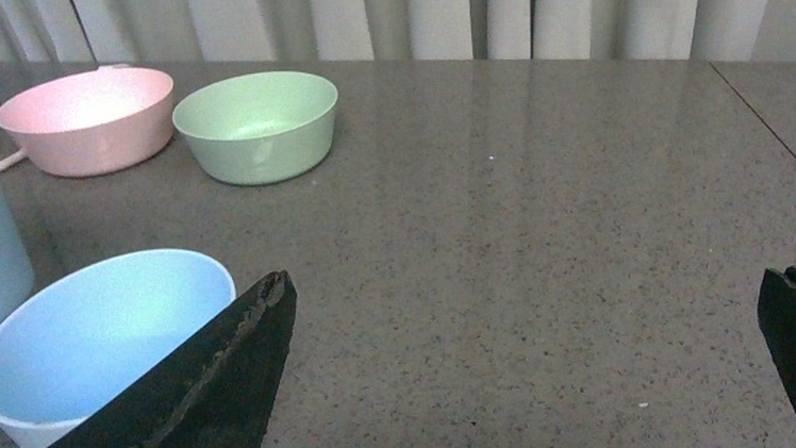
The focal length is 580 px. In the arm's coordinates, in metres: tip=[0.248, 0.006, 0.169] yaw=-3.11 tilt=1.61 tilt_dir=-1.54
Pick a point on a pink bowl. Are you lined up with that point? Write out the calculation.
Pink bowl: pixel (102, 132)
Where the gripper would land if lowered straight down: below the picture
Error right in the picture ≈ -0.268 m
Error up in the picture ≈ 0.287 m
Picture right, in the arm's axes = (cos(yaw), sin(yaw)) = (cos(-3.11), sin(-3.11)) = (-1.000, -0.032)
Picture up, in the arm's axes = (-sin(yaw), cos(yaw)) = (0.032, -1.000)
Move = error right * picture right + error up * picture up = -0.268 * (-1.000, -0.032) + 0.287 * (0.032, -1.000) = (0.277, -0.278) m
Target = tip + move = (0.248, 0.006) + (0.277, -0.278) = (0.525, -0.272) m
Length of the move = sqrt(0.277^2 + (-0.278)^2) = 0.392 m
Lined up (within 0.02 m)? 0.392 >= 0.02, so no
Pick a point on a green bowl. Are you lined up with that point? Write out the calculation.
Green bowl: pixel (287, 132)
Where the gripper would land if lowered straight down: below the picture
Error right in the picture ≈ -0.131 m
Error up in the picture ≈ 0.273 m
Picture right, in the arm's axes = (cos(yaw), sin(yaw)) = (cos(-3.11), sin(-3.11)) = (-1.000, -0.032)
Picture up, in the arm's axes = (-sin(yaw), cos(yaw)) = (0.032, -1.000)
Move = error right * picture right + error up * picture up = -0.131 * (-1.000, -0.032) + 0.273 * (0.032, -1.000) = (0.140, -0.269) m
Target = tip + move = (0.248, 0.006) + (0.140, -0.269) = (0.388, -0.263) m
Length of the move = sqrt(0.140^2 + (-0.269)^2) = 0.303 m
Lined up (within 0.02 m)? 0.303 >= 0.02, so no
